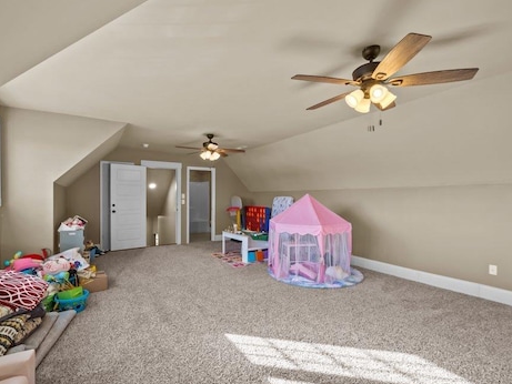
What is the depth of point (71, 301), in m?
2.959
